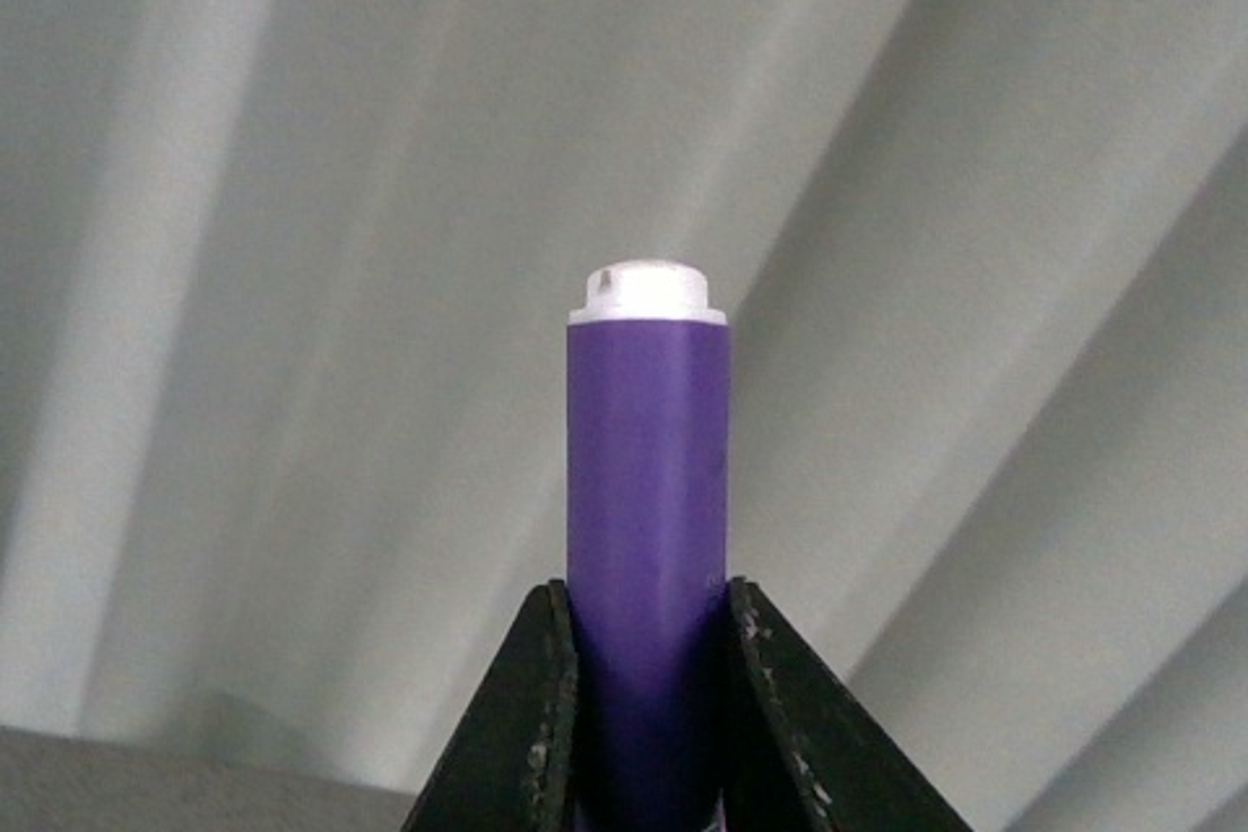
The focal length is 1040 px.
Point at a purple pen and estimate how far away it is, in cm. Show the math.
Location: (648, 339)
Endpoints: (577, 638), (717, 638)
Span in pixels = 717 − 577 = 140 px
Actual span ≈ 1.2 cm
Distance from the camera = focal length × actual span ÷ span in pixels = 1040 × 1.2 ÷ 140 = 8.9 cm
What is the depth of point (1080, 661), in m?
0.540
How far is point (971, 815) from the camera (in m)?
0.591
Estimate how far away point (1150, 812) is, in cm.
62.7
